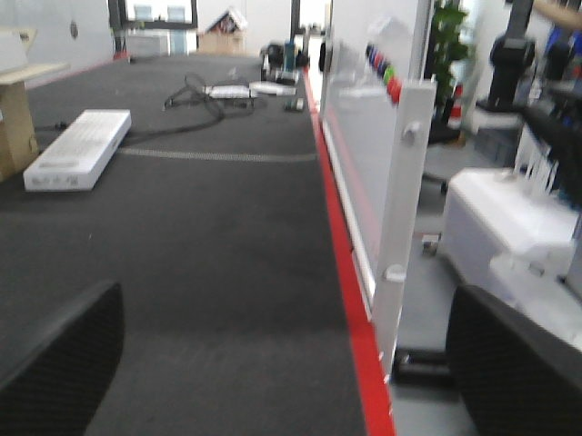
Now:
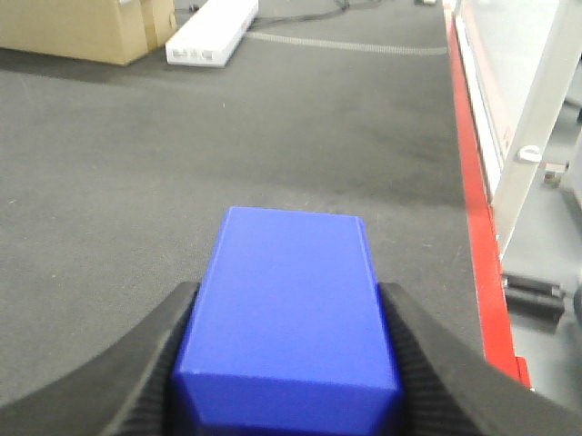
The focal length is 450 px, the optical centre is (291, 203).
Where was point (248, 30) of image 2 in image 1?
[121, 146]
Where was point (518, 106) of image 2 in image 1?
[379, 224]
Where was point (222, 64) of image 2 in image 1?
[89, 188]
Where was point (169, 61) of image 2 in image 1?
[28, 189]
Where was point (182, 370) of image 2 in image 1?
out of view
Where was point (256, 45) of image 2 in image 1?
[129, 162]
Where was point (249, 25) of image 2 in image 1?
[121, 142]
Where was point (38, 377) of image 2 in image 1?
out of view
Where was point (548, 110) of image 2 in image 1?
[404, 232]
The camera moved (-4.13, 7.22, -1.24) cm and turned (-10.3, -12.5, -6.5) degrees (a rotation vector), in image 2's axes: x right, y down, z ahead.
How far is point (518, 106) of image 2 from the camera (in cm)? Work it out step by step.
Match in image 1: (379, 224)
Lens distortion: small
With the camera's turn undone = (379, 224) rotated by (10.3, 12.5, 6.5) degrees = (490, 158)
Parallax in y = 158 - 106 = 52 px
Pixels from centre = 158 - 203 = -45 px
Depth = (focal length * move down - pixels from centre * move ahead) / parallax = (450 * 7.22 - (-45) * (-1.24)) / 52 = (3249 - 55.8) / 52 = 3193.2 / 52 = 61.4 cm
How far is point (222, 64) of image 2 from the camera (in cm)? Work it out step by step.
Match in image 1: (89, 188)
Lens distortion: small
With the camera's turn undone = (89, 188) rotated by (10.3, 12.5, 6.5) degrees = (202, 93)
Parallax in y = 93 - 64 = 29 px
Pixels from centre = 93 - 203 = -110 px
Depth = (focal length * move down - pixels from centre * move ahead) / parallax = (450 * 7.22 - (-110) * (-1.24)) / 29 = (3249 - 136.4) / 29 = 3112.6 / 29 = 107.3 cm
